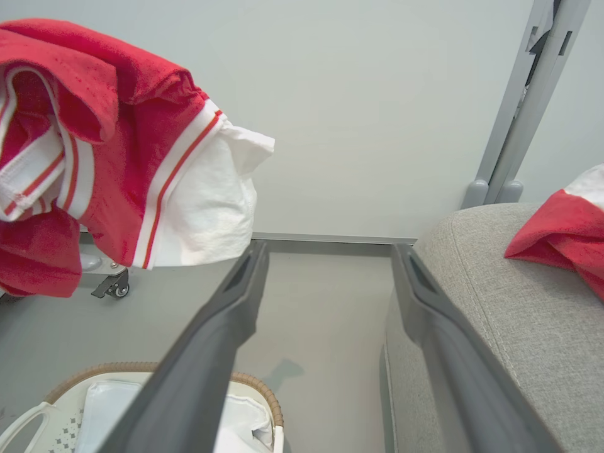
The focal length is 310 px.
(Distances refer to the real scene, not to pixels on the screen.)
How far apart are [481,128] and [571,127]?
0.532 feet

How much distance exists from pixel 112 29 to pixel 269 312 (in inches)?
22.89

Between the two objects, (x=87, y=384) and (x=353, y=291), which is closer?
(x=87, y=384)

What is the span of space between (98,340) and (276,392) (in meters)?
0.38

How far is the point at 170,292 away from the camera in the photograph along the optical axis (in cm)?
71.0

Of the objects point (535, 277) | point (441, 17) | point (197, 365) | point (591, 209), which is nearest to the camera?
point (197, 365)

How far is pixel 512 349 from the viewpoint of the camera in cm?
21.6

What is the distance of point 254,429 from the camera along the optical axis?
0.36m

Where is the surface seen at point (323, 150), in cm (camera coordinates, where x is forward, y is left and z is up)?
(60.4, -4.3, 14.8)

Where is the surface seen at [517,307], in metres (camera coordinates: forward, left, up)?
(0.237, -0.173, -0.066)

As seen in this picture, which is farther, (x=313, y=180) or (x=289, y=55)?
(x=313, y=180)

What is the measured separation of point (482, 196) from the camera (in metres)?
0.61

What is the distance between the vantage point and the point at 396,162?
23.76 inches

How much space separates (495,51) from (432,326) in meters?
0.58

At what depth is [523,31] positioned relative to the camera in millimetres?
453

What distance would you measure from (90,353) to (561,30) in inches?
39.07

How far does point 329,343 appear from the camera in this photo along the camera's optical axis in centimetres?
59.1

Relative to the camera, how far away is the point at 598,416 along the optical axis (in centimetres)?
16.5

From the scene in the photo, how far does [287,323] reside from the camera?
63.3cm

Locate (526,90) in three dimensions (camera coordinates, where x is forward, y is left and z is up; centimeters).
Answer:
(50.7, -39.1, 23.6)

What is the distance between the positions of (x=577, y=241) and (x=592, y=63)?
472 mm

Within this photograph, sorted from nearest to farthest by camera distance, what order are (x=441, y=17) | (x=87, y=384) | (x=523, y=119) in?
(x=87, y=384), (x=441, y=17), (x=523, y=119)

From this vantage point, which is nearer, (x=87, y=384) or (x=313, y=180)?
(x=87, y=384)
